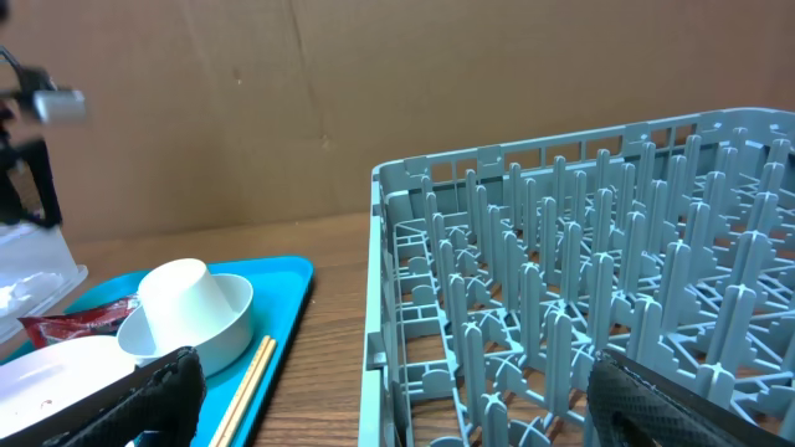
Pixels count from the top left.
In this picture, the dish rack seen at (611, 242) is left of the gripper or right?
Right.
In this picture, the large white plate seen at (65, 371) is left of the gripper or right?
Left.
Depth reading at the dish rack seen at (611, 242)?
Approximately 16.4 inches.
how far in front of the tool tip is the large white plate, along the approach
Approximately 8.1 inches.
